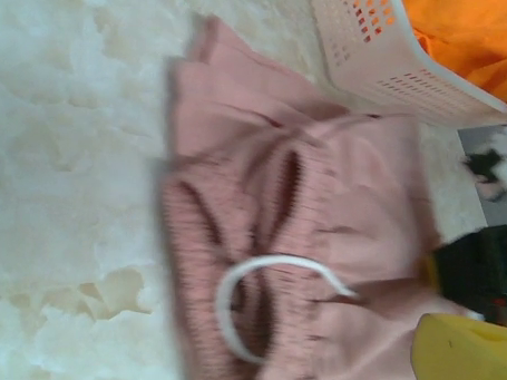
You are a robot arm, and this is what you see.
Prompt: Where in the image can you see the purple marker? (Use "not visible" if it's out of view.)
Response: not visible

Prompt: how far r the fingers from the gathered waist located at column 288, row 236
(Use "not visible" if it's out of view.)
Response: ~17.4 centimetres

